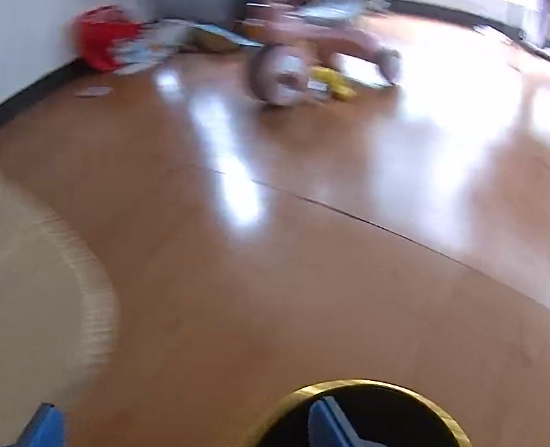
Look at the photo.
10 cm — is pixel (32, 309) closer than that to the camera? No.
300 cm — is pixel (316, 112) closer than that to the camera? Yes.
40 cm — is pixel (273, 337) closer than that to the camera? No.
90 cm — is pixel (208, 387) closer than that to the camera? Yes.
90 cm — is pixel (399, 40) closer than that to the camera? No.
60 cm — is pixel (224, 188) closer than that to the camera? No.
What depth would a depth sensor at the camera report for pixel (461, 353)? Roughly 67.2 cm.
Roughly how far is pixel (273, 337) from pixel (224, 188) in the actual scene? Roughly 46.7 cm.
